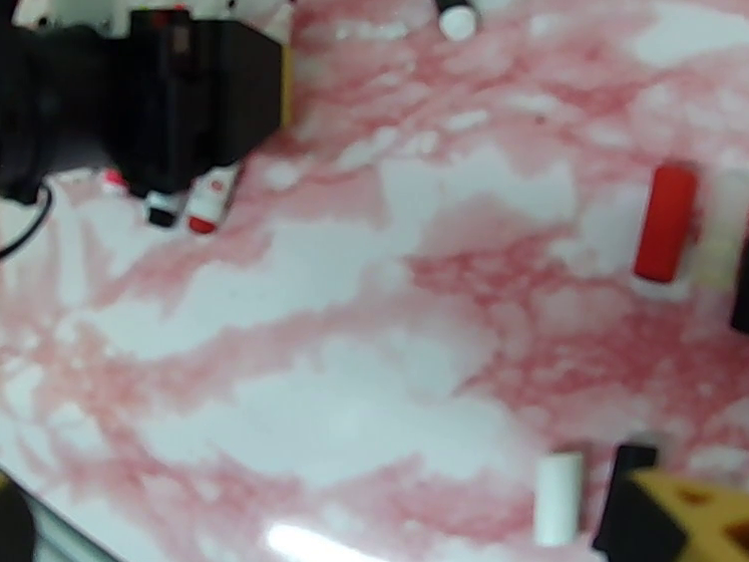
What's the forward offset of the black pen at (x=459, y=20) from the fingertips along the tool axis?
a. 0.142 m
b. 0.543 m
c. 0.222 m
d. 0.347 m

c.

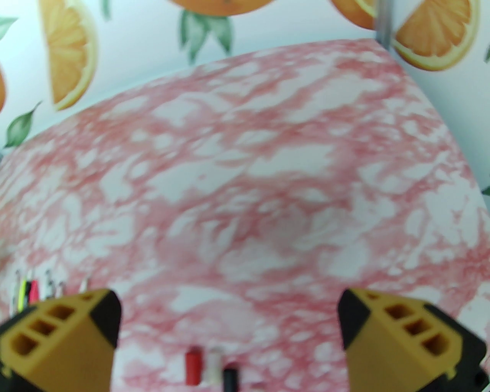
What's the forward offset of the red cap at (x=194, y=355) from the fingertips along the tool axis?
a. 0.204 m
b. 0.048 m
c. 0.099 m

b.

